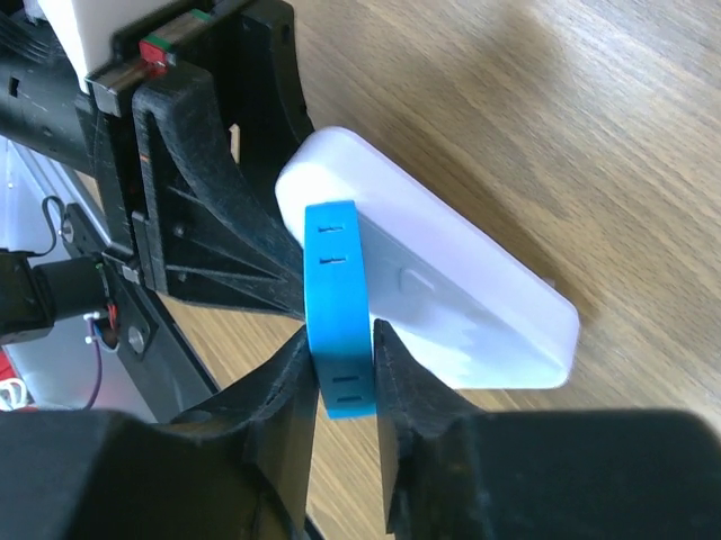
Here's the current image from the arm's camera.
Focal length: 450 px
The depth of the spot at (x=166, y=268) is 17.2 centimetres.
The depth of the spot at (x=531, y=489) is 3.0 centimetres.
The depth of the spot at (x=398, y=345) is 11.8 centimetres.
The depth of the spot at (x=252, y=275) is 18.0 centimetres.
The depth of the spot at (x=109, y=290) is 47.9 centimetres.
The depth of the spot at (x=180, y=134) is 12.3 centimetres.
